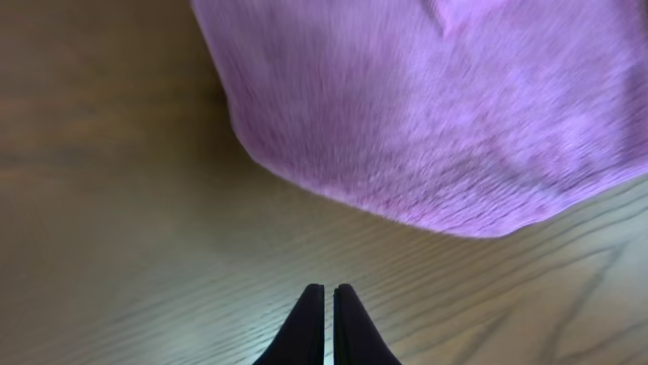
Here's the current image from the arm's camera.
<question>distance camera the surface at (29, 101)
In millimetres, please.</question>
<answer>154</answer>
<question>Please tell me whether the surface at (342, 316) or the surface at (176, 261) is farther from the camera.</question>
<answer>surface at (176, 261)</answer>
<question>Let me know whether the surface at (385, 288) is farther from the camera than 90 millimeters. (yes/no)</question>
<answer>Yes.</answer>
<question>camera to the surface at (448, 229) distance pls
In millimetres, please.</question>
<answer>203</answer>
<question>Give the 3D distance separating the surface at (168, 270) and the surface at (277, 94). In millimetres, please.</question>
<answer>108</answer>
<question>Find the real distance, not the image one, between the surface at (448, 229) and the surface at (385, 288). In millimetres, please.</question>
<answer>53</answer>
